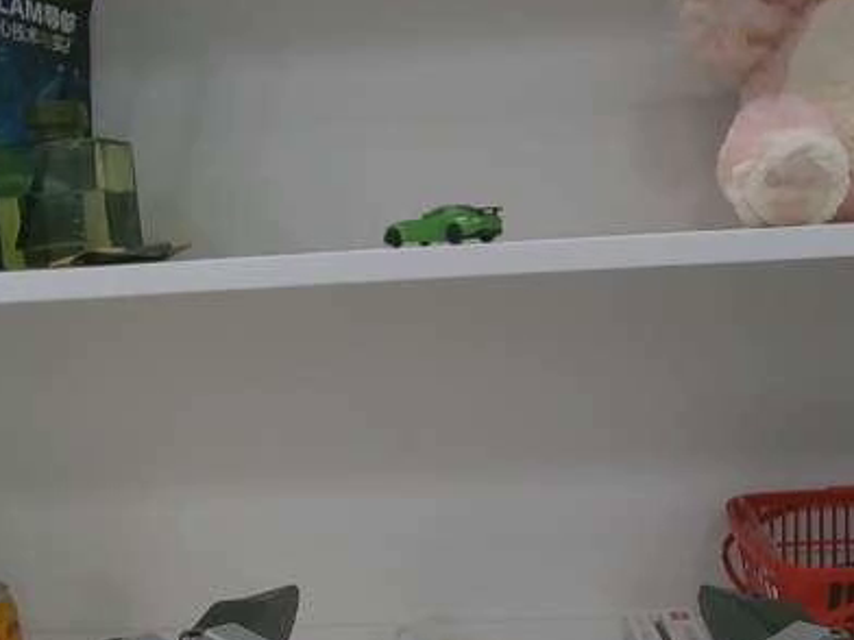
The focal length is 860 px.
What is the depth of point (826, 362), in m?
0.731
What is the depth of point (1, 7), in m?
0.615
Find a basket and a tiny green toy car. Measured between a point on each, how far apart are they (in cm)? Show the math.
Basket: at (824, 551), depth ≈ 74.8 cm
Tiny green toy car: at (449, 225), depth ≈ 53.6 cm
Gap in the image plane ≈ 40.4 cm
Depth gap = 74.8 − 53.6 = 21.2 cm
Distance = √(gap in the image plane² + depth gap²) = √(40.4² + 21.2²) = 45.6 cm
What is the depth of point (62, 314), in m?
0.758
